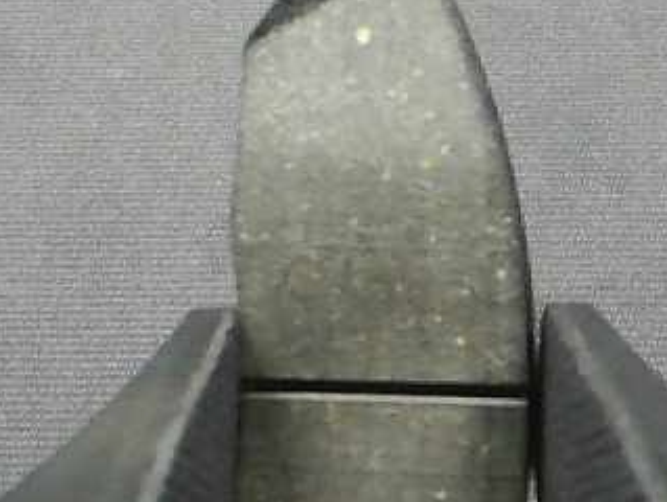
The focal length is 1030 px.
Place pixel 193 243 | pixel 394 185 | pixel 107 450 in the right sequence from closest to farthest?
pixel 107 450
pixel 394 185
pixel 193 243

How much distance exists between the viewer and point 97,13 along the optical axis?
0.38 m

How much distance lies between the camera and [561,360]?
0.345ft

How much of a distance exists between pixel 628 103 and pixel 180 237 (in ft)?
0.51

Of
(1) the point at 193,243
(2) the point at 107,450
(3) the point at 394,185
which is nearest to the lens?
(2) the point at 107,450

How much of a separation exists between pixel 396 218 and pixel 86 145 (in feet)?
0.84

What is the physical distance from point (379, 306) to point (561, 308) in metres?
0.02

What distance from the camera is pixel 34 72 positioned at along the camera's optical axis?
36.6 centimetres

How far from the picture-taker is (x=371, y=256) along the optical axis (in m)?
0.12

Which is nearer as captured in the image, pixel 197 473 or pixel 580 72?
pixel 197 473

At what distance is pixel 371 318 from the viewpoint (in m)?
0.12

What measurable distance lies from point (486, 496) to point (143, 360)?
213 millimetres

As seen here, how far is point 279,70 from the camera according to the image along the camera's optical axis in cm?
11.7

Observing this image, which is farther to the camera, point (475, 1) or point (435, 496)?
point (475, 1)

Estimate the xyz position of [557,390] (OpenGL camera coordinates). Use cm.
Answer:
(2.3, -1.4, -10.6)

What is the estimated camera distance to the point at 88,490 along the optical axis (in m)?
0.08

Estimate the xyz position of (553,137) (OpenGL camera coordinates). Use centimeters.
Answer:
(7.3, 3.8, -33.9)

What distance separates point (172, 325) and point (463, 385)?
21.5 centimetres

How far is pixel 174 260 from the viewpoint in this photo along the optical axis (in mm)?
330

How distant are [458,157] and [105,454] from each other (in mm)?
50

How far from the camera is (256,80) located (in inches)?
4.66

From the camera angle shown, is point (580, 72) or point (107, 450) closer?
point (107, 450)

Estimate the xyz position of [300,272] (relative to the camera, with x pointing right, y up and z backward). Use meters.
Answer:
(-0.004, -0.002, -0.116)
